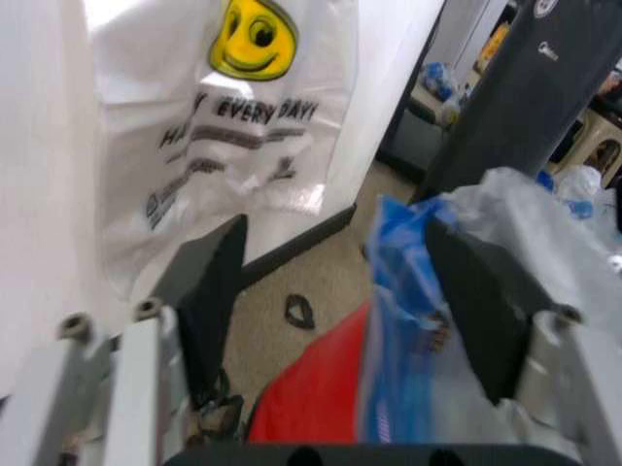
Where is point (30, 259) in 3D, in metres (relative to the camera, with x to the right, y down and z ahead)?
(-0.241, 0.016, 0.267)

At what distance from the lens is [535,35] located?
68.8 cm

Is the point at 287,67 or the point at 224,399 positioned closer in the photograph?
the point at 287,67

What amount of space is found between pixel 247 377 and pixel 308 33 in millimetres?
395

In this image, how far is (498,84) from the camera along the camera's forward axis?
0.754m

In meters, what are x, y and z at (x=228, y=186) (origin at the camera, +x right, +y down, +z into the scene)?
(-0.099, -0.043, 0.377)

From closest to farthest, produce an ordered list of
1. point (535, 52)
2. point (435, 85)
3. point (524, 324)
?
point (524, 324) < point (535, 52) < point (435, 85)

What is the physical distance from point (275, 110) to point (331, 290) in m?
0.417

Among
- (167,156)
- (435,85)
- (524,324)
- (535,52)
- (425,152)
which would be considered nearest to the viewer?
(524,324)

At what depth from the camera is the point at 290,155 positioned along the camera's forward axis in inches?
16.30

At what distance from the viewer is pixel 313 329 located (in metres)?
0.629

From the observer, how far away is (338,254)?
79.0 centimetres

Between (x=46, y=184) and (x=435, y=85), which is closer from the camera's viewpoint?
(x=46, y=184)

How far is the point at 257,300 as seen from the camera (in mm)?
603

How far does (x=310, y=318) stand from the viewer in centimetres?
64.1

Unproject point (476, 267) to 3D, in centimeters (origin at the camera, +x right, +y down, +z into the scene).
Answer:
(5.7, 0.9, 11.0)

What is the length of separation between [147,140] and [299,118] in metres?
0.196

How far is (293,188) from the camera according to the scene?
0.448 metres

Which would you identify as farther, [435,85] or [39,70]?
[435,85]

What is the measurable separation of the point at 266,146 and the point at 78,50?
0.198 meters

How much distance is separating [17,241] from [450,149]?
0.864 m

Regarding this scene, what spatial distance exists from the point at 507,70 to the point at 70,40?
0.834m

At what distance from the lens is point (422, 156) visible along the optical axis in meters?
1.289
